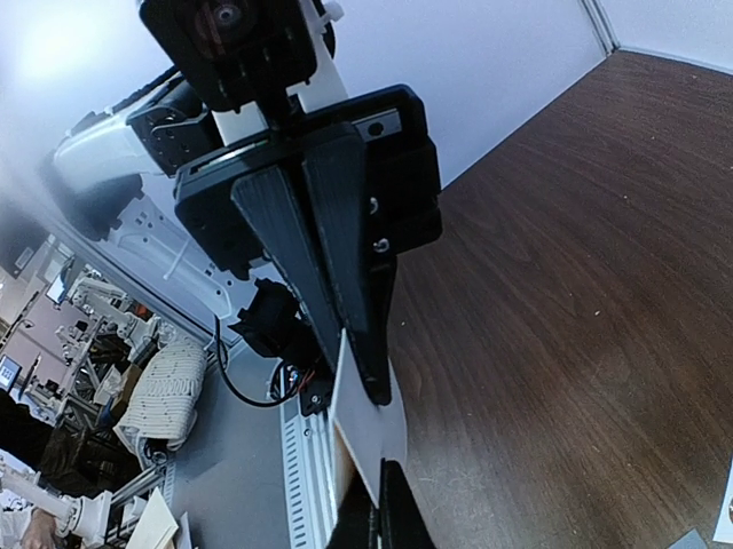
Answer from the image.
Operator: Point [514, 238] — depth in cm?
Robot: 45.6 cm
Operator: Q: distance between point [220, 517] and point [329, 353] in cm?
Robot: 55.2 cm
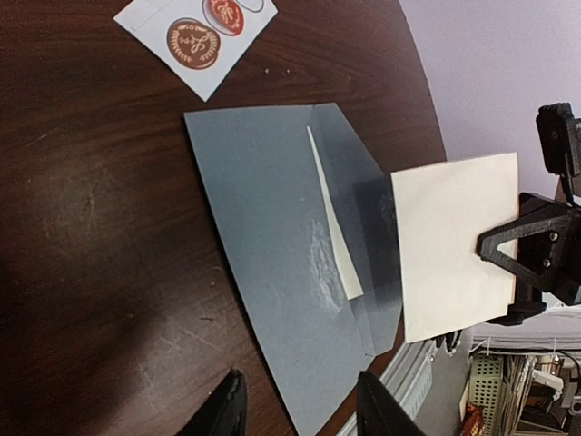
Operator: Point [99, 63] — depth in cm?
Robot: 10.2 cm
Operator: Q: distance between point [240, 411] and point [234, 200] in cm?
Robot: 10.2 cm
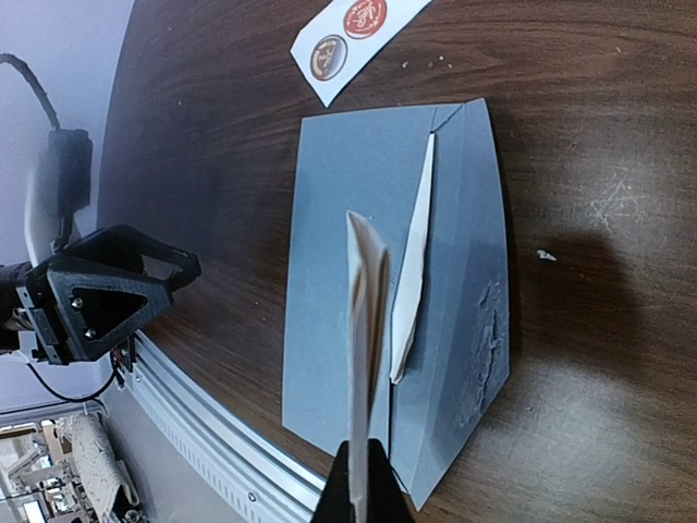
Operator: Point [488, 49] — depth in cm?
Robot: 15.5 cm
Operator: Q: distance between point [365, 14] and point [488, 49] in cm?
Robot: 8.6 cm
